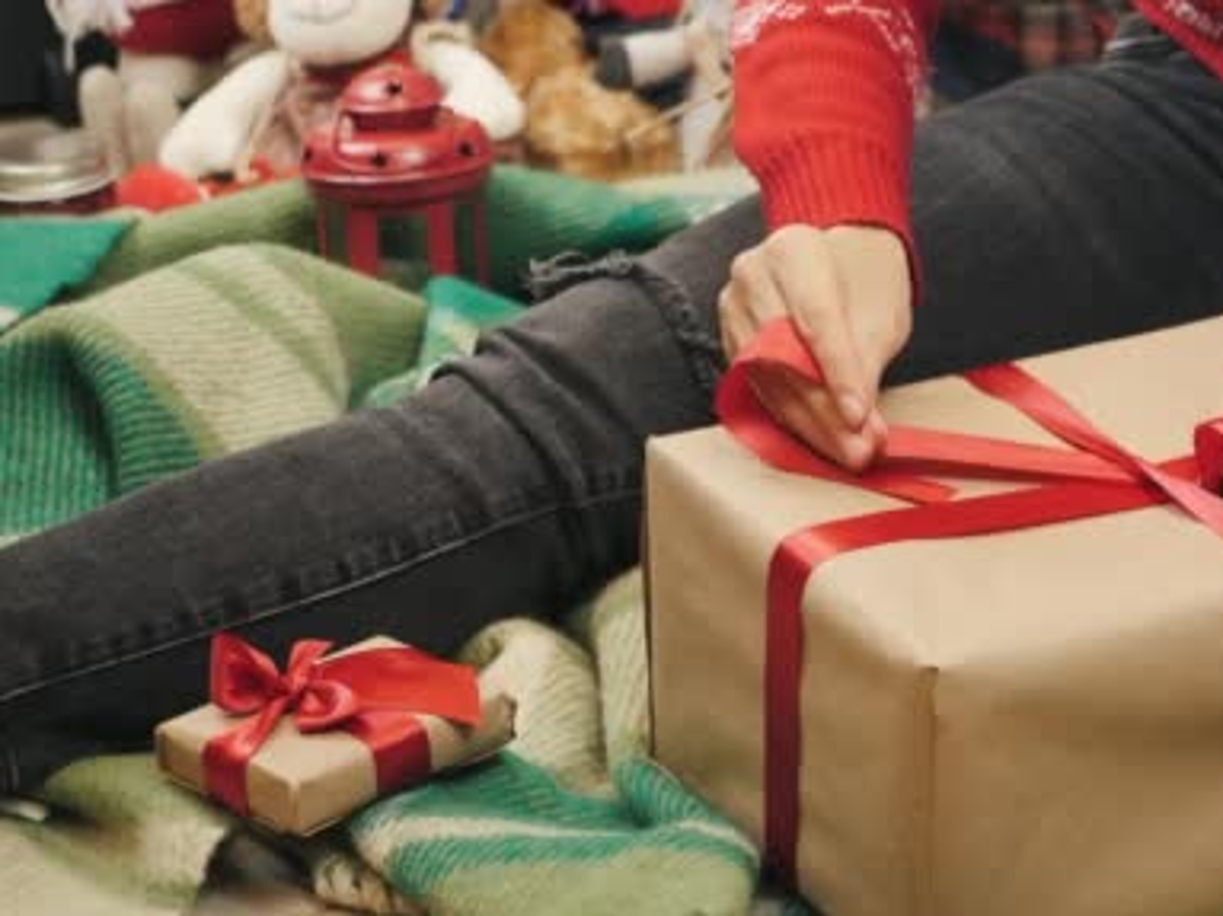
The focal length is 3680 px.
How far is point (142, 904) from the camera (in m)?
1.456
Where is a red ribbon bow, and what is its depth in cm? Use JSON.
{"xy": [333, 706], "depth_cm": 148.4}
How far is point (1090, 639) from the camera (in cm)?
133.3
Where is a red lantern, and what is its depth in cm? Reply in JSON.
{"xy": [397, 170], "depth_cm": 203.3}
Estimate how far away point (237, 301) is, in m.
1.825
